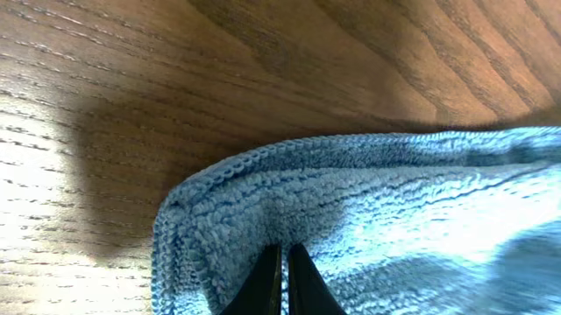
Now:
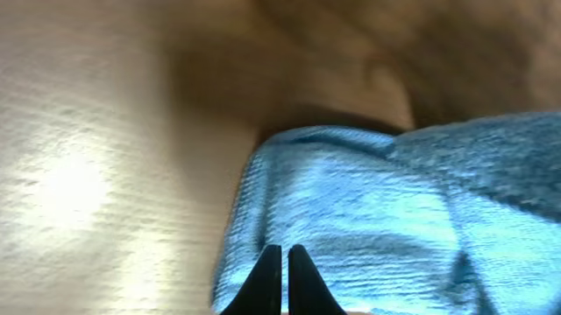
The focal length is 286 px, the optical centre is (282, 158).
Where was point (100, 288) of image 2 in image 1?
out of view
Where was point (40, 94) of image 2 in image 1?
out of view
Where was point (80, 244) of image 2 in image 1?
out of view
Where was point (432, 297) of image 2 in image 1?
out of view
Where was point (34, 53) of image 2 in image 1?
out of view
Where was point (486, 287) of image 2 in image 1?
out of view
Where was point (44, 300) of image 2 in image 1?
out of view
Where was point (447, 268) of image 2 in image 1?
out of view
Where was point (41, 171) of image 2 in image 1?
out of view
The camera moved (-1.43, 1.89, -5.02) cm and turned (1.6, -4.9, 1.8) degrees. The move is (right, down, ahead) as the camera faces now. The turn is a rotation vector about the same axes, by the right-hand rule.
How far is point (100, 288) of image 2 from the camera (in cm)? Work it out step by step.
Match in image 1: out of view, so can't triangulate
Estimated depth ~ 13.1 cm
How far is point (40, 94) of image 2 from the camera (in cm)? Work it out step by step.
Match in image 1: out of view, so can't triangulate
Estimated depth ~ 10.0 cm
